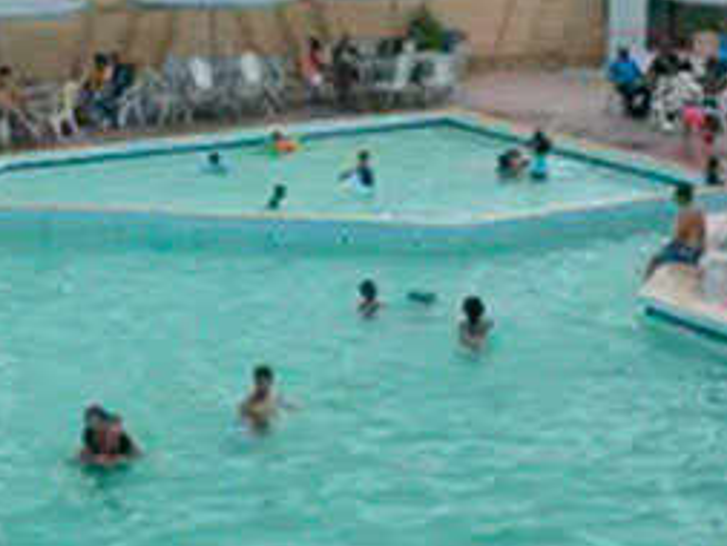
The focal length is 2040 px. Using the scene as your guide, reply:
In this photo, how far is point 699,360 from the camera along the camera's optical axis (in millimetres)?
15479

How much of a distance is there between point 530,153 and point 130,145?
500 cm

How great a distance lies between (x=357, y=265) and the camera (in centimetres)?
1926

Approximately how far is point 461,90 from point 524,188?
675 centimetres

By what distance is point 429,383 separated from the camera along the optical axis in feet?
49.5

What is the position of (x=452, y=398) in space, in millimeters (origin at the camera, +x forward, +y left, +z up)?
(14686, -642, -901)

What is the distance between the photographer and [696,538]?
38.7ft

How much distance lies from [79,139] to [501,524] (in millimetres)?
14488

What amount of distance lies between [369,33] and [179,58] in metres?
3.32

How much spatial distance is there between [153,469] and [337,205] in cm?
858

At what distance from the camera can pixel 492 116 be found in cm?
2644

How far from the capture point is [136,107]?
2648 cm

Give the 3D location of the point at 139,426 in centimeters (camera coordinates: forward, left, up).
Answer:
(1424, 154, -106)

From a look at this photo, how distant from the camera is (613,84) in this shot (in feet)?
88.1

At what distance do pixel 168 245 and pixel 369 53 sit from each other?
338 inches

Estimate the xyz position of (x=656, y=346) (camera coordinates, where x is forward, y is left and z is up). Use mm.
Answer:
(15960, -2309, -576)

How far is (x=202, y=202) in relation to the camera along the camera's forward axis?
21.9 metres

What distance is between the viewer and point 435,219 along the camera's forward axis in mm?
20029
